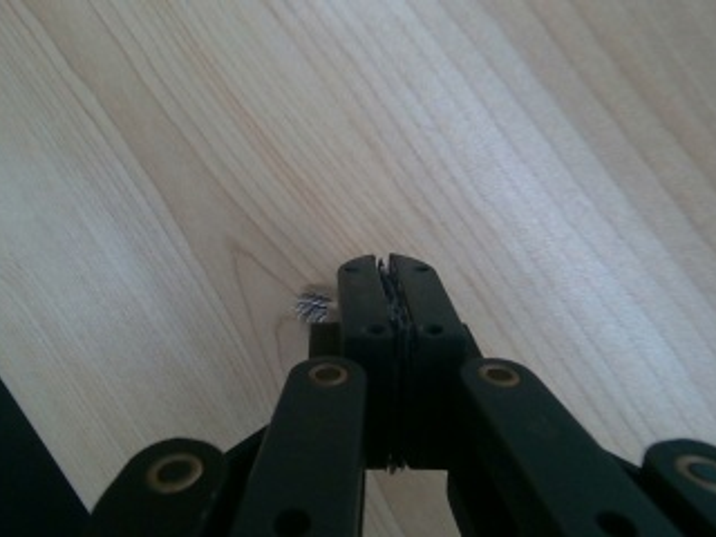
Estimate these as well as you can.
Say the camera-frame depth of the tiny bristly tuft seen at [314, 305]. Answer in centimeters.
16.1cm

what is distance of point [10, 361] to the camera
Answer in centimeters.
17.2cm

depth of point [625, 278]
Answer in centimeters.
15.3cm

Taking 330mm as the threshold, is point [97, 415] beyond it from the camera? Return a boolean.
false

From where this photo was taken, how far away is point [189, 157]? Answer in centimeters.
16.4cm

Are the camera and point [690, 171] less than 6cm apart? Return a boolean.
false

